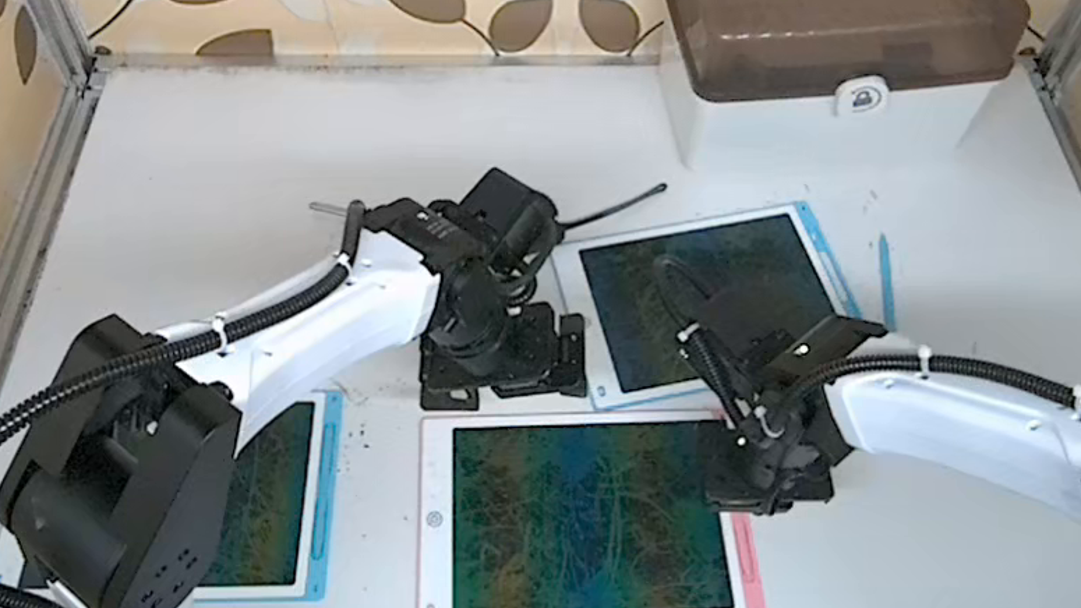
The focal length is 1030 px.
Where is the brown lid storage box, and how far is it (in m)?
(790, 55), 1.094 m
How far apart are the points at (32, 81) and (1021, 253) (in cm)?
109.7
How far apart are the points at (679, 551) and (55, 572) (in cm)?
54.3
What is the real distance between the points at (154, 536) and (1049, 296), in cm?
90.5
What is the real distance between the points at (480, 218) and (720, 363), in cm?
20.4
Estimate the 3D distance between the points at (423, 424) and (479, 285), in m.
0.34
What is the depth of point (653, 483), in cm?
90.3
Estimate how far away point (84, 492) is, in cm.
48.6
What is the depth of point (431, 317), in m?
0.64
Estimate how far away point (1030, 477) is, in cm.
52.4
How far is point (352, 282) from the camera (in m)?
0.59
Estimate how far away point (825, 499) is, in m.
0.80
